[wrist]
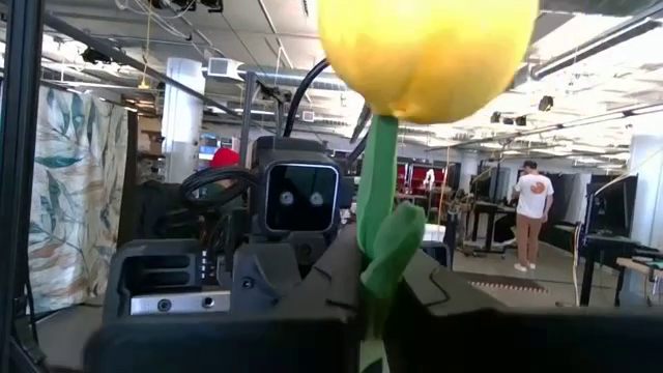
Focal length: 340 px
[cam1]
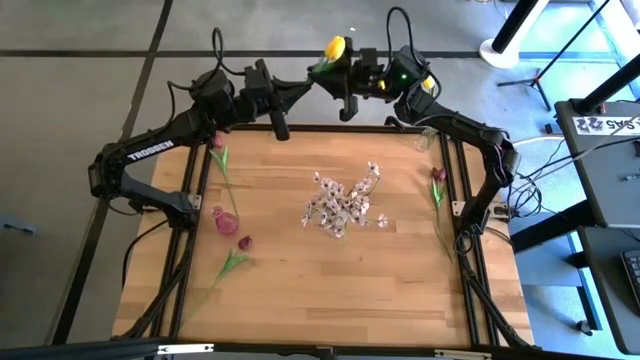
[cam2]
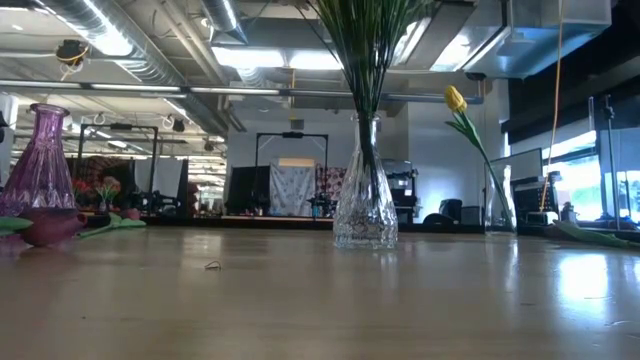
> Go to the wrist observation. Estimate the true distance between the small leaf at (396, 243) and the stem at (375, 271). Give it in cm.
Roughly 0.8 cm
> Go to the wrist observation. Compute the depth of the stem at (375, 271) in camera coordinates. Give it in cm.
Roughly 7.4 cm
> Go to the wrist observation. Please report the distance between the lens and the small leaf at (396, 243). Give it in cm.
Roughly 7.3 cm
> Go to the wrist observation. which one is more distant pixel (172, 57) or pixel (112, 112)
Pixel (172, 57)
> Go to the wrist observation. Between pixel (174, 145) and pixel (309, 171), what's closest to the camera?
Pixel (309, 171)
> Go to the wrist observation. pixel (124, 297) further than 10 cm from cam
Yep
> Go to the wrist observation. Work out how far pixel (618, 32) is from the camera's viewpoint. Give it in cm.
Roughly 302.1 cm
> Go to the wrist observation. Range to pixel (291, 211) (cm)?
Roughly 19.9 cm
